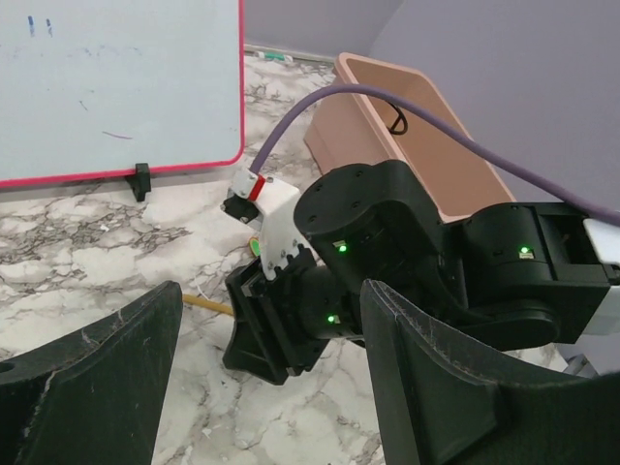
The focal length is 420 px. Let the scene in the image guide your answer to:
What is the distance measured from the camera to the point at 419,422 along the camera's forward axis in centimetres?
8.7

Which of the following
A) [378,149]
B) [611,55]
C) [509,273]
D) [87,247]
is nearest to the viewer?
[509,273]

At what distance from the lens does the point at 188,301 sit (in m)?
0.420

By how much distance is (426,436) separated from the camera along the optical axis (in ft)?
0.272

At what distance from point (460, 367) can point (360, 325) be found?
218 millimetres

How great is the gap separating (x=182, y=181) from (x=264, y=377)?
0.264 meters

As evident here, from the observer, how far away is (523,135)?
75.6 cm

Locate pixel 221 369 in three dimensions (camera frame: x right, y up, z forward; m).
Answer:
(-0.086, -0.133, 0.402)

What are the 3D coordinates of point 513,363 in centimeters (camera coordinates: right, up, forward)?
(3.8, -2.4, 7.9)

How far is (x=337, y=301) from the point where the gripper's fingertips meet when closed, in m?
0.147

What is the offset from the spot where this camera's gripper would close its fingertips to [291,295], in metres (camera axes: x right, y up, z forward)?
(-0.001, -0.026, 0.162)

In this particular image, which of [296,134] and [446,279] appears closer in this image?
[446,279]

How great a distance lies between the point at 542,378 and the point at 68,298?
0.391m

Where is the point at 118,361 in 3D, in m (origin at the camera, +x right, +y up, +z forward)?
(-0.042, -0.028, 0.089)

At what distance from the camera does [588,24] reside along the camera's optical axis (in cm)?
66.1

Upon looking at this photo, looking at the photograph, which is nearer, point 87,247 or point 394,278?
point 394,278

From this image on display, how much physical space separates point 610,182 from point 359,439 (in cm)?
56.4

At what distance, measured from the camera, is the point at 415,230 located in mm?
224

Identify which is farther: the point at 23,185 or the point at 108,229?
the point at 108,229

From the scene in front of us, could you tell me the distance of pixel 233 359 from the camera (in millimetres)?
373

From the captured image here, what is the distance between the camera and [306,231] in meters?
0.235

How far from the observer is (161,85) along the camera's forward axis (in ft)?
1.427

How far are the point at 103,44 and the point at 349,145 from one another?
0.325 m

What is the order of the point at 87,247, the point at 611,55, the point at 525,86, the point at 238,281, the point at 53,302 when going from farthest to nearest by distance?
1. the point at 525,86
2. the point at 611,55
3. the point at 87,247
4. the point at 53,302
5. the point at 238,281

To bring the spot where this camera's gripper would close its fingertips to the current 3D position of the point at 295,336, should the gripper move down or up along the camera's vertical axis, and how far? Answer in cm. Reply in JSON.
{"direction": "down", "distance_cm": 5.8}

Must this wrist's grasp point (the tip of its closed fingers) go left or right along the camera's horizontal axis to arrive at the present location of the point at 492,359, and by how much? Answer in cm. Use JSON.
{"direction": "right", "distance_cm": 4.8}

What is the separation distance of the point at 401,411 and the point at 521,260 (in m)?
0.168
